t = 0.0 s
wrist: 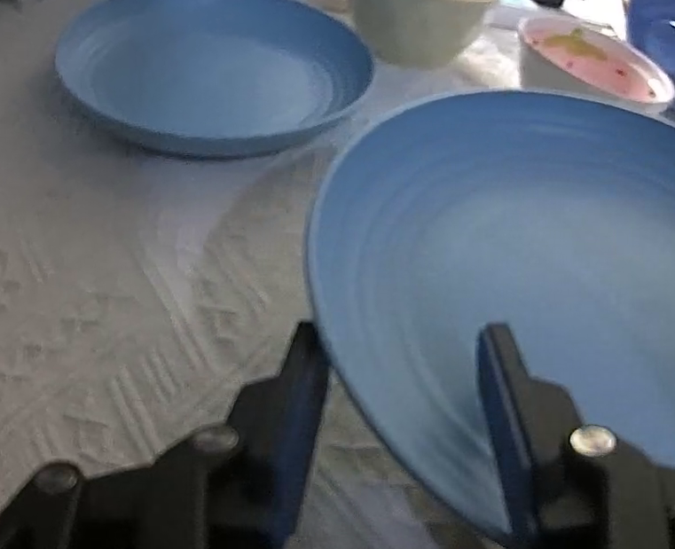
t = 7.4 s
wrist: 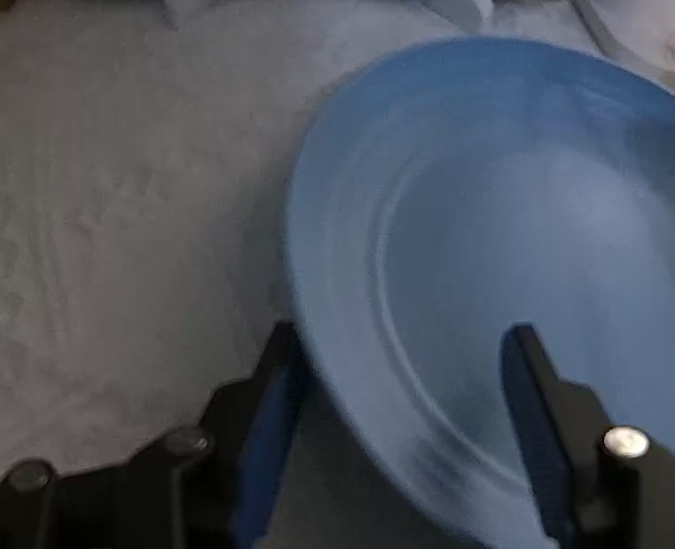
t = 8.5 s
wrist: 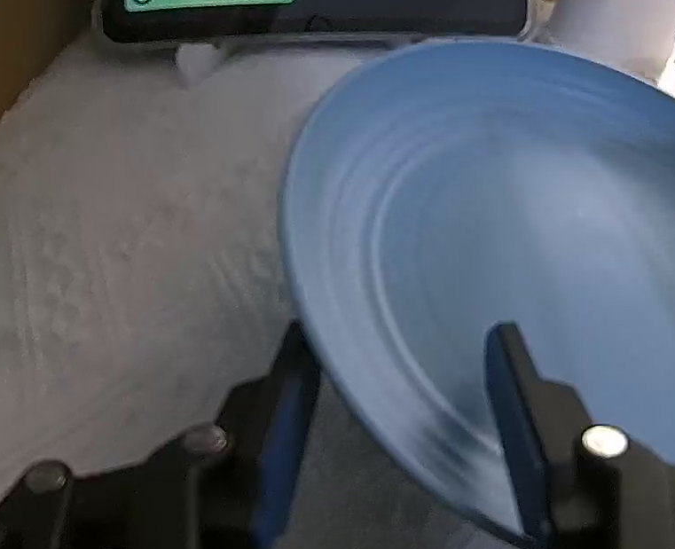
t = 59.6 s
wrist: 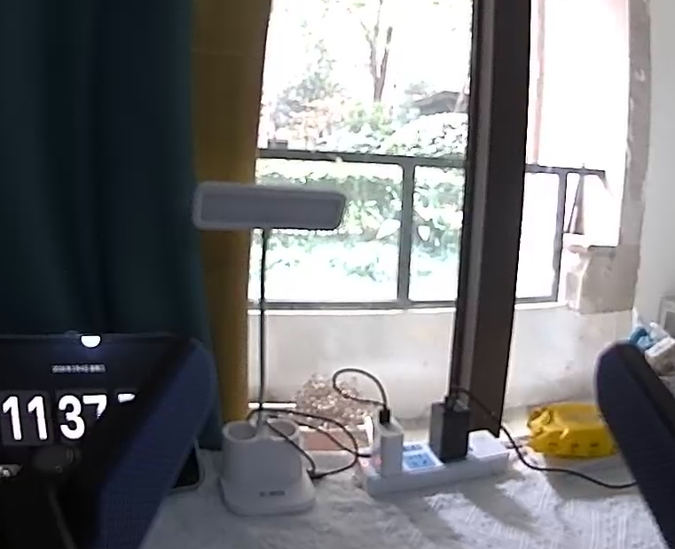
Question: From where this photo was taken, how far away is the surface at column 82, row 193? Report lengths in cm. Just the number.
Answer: 54.0

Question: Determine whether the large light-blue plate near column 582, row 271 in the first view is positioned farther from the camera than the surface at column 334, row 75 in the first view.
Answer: No

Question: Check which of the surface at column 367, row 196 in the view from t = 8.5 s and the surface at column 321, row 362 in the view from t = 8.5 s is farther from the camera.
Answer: surface at column 367, row 196 in the view from t = 8.5 s

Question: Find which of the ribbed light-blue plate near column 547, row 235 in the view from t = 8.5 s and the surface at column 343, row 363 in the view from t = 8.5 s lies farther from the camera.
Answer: ribbed light-blue plate near column 547, row 235 in the view from t = 8.5 s

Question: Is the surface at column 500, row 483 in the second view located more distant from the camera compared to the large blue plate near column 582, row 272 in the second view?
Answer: No

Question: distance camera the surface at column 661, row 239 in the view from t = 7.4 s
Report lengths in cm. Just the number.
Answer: 16.6

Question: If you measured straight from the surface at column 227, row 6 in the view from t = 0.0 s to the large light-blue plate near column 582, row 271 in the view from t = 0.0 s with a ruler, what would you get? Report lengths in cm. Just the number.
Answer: 30.8

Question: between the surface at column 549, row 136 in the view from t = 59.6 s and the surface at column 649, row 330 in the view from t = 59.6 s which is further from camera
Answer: surface at column 549, row 136 in the view from t = 59.6 s

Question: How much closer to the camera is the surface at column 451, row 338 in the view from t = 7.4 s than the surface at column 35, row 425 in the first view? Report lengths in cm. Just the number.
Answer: 2.5

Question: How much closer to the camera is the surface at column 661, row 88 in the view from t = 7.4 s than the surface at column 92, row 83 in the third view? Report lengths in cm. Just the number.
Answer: 6.6

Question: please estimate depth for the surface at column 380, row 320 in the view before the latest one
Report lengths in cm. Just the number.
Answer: 13.4

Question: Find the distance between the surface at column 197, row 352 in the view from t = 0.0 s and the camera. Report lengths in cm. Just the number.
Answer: 19.5

